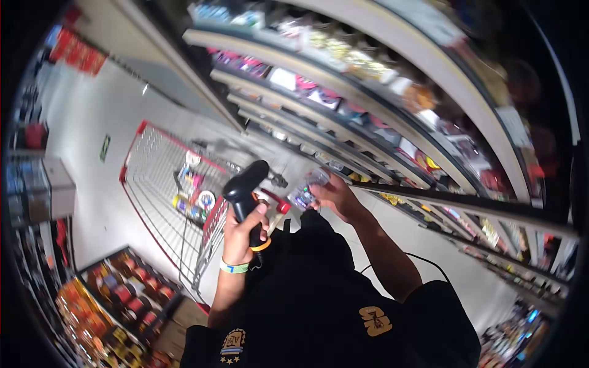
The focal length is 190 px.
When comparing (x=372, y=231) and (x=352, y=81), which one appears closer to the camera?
(x=352, y=81)

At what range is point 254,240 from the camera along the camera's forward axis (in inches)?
13.68

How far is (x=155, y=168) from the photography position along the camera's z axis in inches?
34.76

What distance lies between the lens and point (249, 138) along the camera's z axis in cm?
134.7

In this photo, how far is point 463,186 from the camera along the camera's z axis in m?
0.387

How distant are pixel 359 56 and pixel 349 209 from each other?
0.977ft

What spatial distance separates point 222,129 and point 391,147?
4.008 ft

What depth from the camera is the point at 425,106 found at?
0.291 meters

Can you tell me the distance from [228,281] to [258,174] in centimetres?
21.9

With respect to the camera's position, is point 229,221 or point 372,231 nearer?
point 229,221

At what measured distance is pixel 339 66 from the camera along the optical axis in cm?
29.8

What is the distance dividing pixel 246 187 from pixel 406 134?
355 mm

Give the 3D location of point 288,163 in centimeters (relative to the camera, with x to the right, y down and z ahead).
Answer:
(-7.8, -17.7, 141.8)

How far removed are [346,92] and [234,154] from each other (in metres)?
1.165

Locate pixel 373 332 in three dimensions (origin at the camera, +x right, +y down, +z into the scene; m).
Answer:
(0.093, 0.182, 0.172)

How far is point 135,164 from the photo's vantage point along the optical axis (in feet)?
2.422

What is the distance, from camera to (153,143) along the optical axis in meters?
0.808

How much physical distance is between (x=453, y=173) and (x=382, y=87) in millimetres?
303

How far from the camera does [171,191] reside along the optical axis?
936 mm

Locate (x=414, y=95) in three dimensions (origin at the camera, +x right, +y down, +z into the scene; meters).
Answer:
(0.219, -0.173, 0.278)
